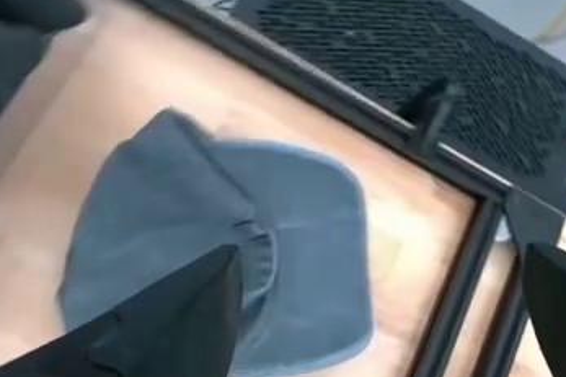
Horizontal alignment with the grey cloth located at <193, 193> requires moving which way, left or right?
left
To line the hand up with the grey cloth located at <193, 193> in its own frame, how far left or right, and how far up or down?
left: 10.8 centimetres / down: 8.7 centimetres
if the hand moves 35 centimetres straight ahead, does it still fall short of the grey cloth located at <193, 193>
no
